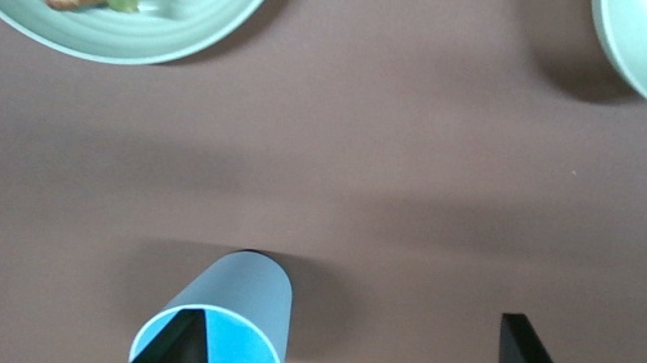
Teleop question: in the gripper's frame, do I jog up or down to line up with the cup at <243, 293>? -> down
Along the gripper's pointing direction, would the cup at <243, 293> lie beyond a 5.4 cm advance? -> Yes
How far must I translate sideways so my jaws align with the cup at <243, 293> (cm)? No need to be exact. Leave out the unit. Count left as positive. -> 7
